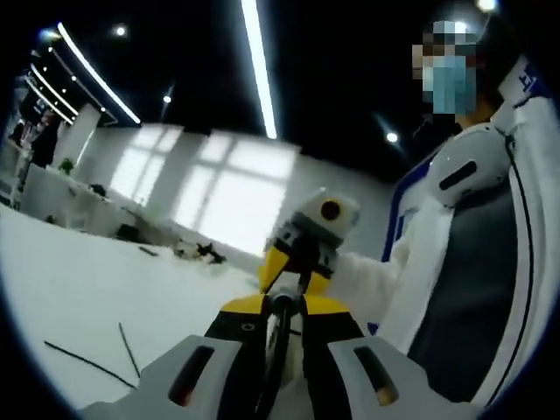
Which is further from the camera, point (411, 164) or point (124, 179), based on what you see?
point (124, 179)

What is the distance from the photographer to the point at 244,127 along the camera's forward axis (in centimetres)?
296.0

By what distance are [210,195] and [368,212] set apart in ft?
7.85

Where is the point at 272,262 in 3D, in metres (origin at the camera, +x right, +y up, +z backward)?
(-0.009, -0.046, -0.161)

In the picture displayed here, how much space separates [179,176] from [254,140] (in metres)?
1.41

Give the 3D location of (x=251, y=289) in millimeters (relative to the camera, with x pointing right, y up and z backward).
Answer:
(-249, -624, -1371)

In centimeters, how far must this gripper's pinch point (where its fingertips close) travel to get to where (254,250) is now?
243.8

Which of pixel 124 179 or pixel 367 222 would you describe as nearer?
pixel 367 222

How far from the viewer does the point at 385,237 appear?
2417mm

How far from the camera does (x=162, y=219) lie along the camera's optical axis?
8.541 ft

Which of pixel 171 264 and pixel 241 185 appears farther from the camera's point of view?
pixel 241 185

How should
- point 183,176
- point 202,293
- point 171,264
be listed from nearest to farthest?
point 202,293 → point 171,264 → point 183,176

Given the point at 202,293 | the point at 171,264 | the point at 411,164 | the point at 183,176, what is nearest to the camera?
the point at 202,293

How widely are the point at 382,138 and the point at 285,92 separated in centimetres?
153.9

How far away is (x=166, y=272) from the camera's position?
0.93 metres

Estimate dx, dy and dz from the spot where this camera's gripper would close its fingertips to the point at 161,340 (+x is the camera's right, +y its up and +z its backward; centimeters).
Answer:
(-35.0, -31.3, -22.8)

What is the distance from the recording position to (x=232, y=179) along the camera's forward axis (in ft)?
8.95

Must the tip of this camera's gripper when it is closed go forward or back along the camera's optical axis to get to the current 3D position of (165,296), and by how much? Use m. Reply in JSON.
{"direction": "forward", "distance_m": 0.520}

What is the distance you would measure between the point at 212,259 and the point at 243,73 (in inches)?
94.68

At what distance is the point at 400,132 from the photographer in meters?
2.02

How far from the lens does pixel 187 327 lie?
19.22 inches

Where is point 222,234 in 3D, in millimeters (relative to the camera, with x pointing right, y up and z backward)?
(-857, -343, -2533)

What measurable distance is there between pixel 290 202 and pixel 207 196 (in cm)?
125.7

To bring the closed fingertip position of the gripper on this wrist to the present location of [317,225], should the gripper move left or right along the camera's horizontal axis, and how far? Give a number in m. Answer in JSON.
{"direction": "right", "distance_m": 0.041}

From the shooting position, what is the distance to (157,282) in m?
0.73

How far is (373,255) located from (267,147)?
2317mm

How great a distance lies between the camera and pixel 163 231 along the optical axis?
212.3cm
